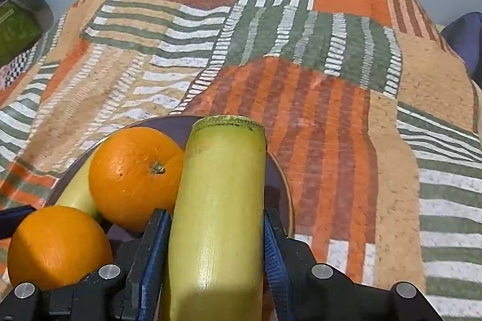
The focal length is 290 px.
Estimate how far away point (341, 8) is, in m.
0.319
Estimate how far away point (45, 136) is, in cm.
27.0
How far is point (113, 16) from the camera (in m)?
0.366
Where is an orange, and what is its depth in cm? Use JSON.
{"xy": [136, 166], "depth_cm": 15.8}
